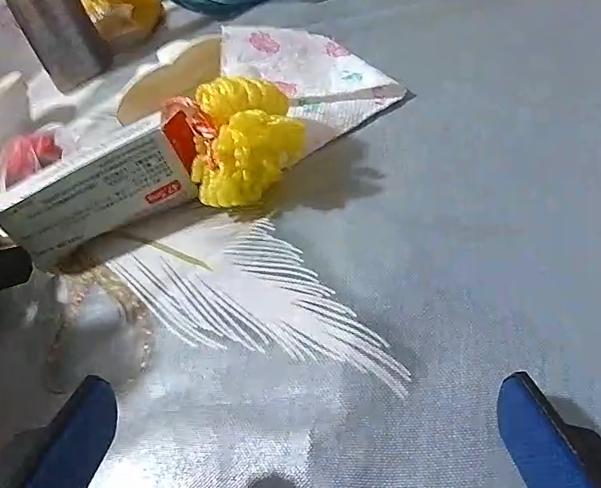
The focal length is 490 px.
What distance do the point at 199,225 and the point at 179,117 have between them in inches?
1.90

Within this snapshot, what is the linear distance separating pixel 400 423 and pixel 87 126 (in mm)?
326

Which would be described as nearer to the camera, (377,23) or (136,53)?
(377,23)

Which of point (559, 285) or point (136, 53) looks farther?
point (136, 53)

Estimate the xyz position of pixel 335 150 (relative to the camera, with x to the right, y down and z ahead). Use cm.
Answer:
(1.6, -4.2, 21.9)

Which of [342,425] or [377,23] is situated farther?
[377,23]

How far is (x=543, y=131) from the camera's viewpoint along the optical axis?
182 mm

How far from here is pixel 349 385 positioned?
13.6 centimetres

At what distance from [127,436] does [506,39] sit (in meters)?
0.270

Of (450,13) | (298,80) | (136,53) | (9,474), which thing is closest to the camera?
(9,474)

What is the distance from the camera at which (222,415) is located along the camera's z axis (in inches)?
5.62

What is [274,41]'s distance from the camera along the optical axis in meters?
0.259

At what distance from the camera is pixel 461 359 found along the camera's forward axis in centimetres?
13.0

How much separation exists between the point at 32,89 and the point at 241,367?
0.601 m

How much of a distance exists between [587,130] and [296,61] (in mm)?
149

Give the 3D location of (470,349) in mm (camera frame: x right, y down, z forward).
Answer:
(48, 30, 130)

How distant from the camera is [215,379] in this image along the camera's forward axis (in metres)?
0.153

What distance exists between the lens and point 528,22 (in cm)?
25.3

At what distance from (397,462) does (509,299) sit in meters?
0.058

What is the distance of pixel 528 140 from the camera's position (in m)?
0.182

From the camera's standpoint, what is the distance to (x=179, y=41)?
1.495ft

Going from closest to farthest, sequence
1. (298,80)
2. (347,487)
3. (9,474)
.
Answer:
1. (9,474)
2. (347,487)
3. (298,80)

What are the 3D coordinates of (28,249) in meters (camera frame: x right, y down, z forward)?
(-0.138, 0.003, 0.221)
